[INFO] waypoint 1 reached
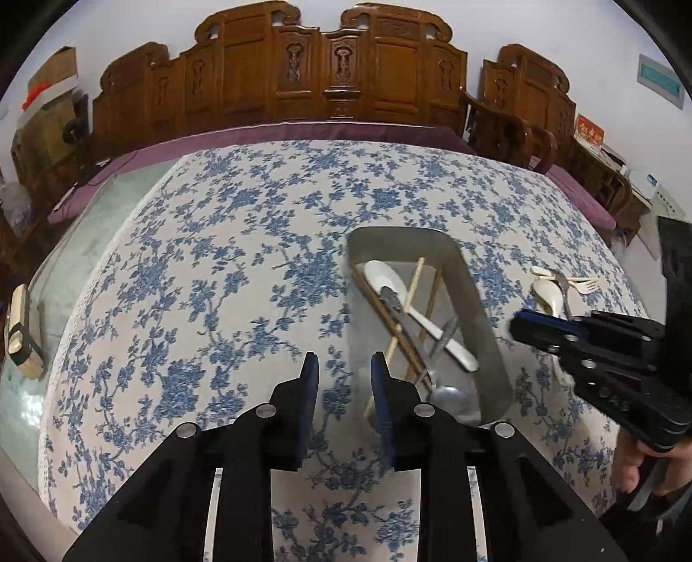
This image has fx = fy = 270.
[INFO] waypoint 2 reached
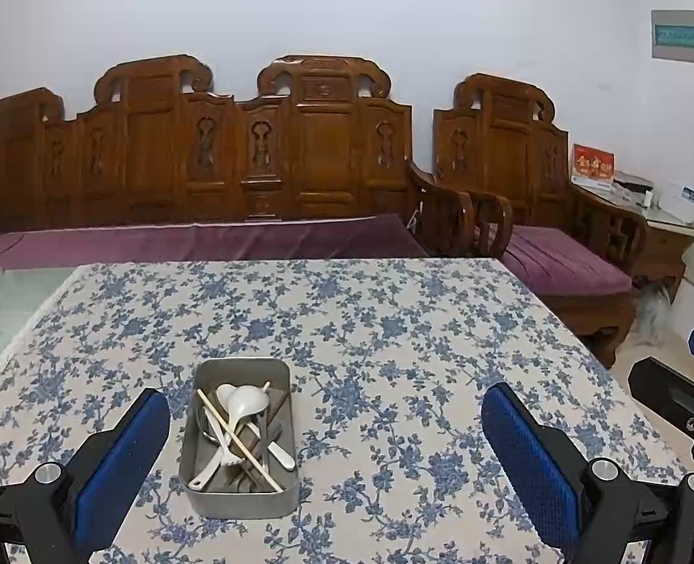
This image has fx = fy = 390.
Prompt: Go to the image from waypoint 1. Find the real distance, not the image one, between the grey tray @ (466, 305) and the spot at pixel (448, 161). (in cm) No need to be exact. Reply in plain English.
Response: The distance from the grey tray @ (466, 305) to the spot at pixel (448, 161) is 45 centimeters.

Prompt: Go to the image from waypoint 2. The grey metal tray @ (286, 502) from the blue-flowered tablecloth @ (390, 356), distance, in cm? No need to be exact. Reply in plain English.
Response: Going straight from the grey metal tray @ (286, 502) to the blue-flowered tablecloth @ (390, 356) covers 31 centimeters.

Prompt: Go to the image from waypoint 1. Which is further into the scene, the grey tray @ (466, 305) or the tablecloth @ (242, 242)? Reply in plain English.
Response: Given the grey tray @ (466, 305) and the tablecloth @ (242, 242), the farther one from the lens is the tablecloth.

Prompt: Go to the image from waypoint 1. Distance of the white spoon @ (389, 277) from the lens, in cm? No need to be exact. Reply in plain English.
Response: The camera's distance to the white spoon @ (389, 277) comes out to 28 centimeters.

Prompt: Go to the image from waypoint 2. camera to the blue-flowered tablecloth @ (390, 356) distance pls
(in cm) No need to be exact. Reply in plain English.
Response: As far as I can tell, the blue-flowered tablecloth @ (390, 356) is 61 centimeters from the camera.

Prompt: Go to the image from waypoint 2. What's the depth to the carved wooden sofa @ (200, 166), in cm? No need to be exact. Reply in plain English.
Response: The camera depth at the carved wooden sofa @ (200, 166) is 139 centimeters.

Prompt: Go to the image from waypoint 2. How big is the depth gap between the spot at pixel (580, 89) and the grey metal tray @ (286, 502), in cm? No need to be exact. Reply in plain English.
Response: Subtracting the depth of the grey metal tray @ (286, 502) from that of the spot at pixel (580, 89) gives 116 centimeters.

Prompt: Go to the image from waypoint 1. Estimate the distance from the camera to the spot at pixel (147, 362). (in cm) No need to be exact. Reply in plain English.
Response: The range from the camera to the spot at pixel (147, 362) is 22 centimeters.

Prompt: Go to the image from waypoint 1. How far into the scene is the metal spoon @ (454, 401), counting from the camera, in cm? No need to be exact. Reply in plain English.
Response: The z-distance from the camera to the metal spoon @ (454, 401) is 22 centimeters.

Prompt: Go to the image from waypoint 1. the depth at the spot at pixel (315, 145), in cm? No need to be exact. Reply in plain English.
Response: From where the picture was taken, the spot at pixel (315, 145) is about 54 centimeters away.

